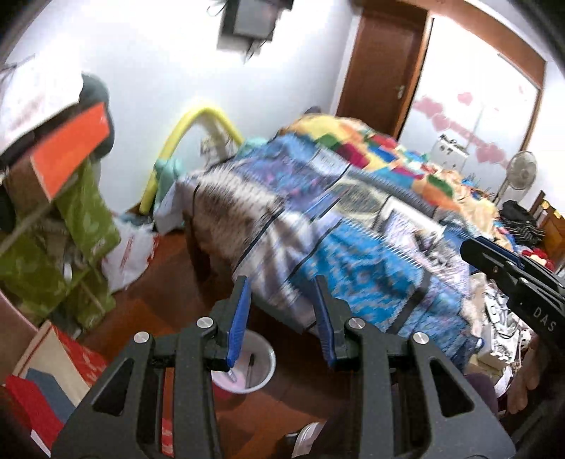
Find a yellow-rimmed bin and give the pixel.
No yellow-rimmed bin in this image

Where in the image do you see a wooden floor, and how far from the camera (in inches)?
column 148, row 311, 27.0 inches

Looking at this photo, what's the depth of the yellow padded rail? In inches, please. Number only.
37.9

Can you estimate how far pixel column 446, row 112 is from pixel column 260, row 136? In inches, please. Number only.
77.1

